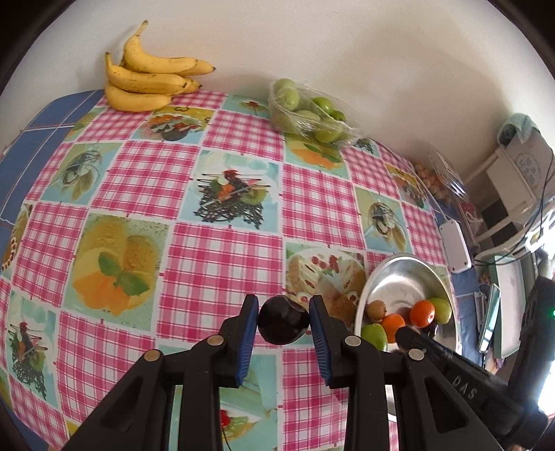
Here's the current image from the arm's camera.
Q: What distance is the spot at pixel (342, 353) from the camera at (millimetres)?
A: 74
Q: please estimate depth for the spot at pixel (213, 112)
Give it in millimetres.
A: 310
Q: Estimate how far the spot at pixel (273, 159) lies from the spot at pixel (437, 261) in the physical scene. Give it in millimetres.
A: 359
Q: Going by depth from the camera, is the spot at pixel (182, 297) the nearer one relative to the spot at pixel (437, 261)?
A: yes
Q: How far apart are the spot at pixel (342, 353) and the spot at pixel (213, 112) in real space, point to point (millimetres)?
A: 390
